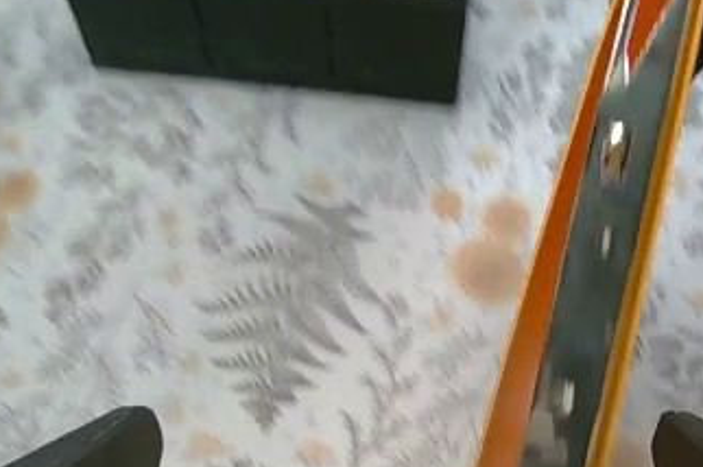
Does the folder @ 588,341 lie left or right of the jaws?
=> right
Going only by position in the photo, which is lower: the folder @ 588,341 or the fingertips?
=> the fingertips
